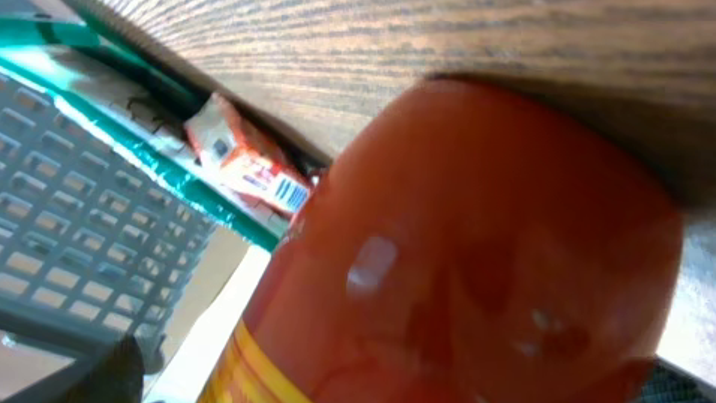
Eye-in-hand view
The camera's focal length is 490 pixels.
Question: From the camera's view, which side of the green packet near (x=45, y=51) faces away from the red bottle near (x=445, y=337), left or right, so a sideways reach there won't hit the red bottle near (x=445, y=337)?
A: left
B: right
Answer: A

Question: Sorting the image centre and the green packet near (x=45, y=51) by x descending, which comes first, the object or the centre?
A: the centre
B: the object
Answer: A

